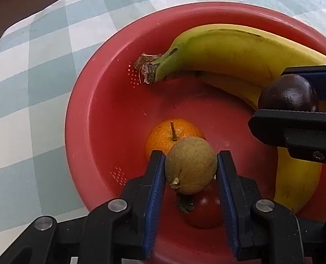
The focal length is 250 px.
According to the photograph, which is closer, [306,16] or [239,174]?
[239,174]

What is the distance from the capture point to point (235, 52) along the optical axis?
0.145m

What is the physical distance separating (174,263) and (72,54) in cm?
22.2

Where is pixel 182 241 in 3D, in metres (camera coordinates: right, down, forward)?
(0.008, 0.052, 0.108)

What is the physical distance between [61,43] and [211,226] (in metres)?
0.239

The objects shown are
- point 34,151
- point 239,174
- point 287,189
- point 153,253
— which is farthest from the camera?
point 34,151

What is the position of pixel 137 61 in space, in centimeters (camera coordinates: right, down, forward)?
(-1.8, -4.8, 16.3)

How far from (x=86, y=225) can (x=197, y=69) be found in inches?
5.03

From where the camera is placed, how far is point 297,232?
0.205 ft

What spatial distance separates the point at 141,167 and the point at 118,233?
0.084m

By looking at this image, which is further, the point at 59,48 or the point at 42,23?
the point at 42,23

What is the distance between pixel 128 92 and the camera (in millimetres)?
165

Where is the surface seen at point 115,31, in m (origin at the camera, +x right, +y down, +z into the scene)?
(-0.055, -0.108, 0.252)

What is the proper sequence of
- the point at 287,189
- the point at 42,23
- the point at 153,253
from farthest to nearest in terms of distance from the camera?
the point at 42,23 → the point at 287,189 → the point at 153,253

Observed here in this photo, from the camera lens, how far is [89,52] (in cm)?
23.7

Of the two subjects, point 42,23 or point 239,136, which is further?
point 42,23

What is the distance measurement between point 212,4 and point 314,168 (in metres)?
0.143

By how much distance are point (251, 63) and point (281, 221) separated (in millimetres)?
105

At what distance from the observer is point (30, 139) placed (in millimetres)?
190

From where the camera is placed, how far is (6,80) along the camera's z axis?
22.7 centimetres

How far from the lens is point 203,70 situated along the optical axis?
18.1cm

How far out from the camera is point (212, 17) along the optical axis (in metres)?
0.171

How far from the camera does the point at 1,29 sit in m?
1.130
